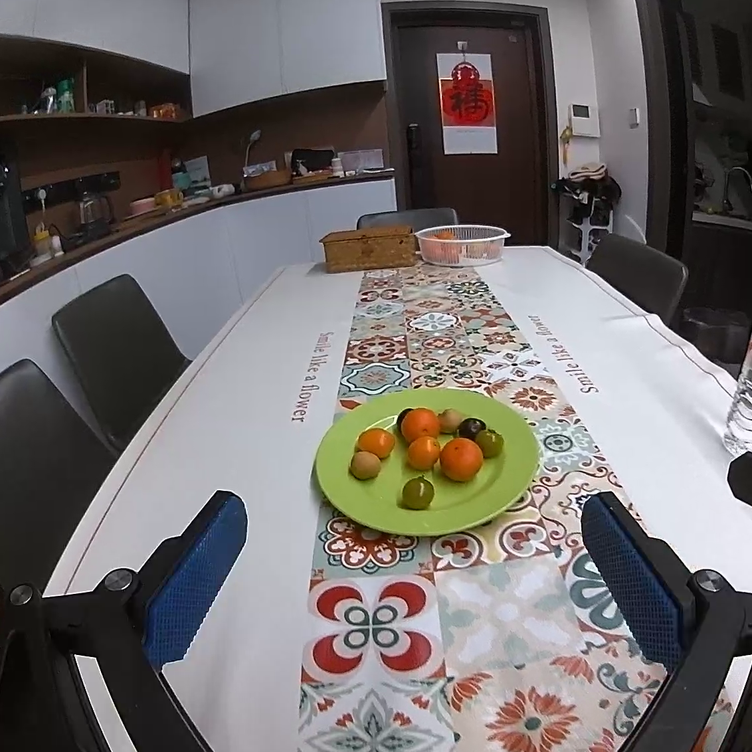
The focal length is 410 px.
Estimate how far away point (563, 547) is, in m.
0.303
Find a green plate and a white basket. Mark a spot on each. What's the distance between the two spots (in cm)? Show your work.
Green plate: pixel (372, 503), depth ≈ 35.2 cm
White basket: pixel (453, 243), depth ≈ 102.6 cm
Gap in the image plane ≈ 48.5 cm
Depth gap = 102.6 - 35.2 = 67.4 cm
Straight-line distance = sqrt(gap in the image plane^2 + depth gap^2) = sqrt(48.5^2 + 67.4^2) = 83.0 cm
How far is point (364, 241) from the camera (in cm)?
107.1
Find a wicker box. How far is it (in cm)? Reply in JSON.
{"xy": [376, 246], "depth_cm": 107.8}
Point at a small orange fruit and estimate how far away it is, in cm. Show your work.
Location: (460, 456)
Edges: (445, 474), (476, 443)
Apparent span = sqrt((476 - 445)^2 + (474 - 443)^2) = 44 px
Physical span ≈ 4.1 cm
Distance from the camera = focal length * physical span / apparent span = 410 * 4.1 / 44 = 38.2 cm
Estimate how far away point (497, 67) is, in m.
1.931
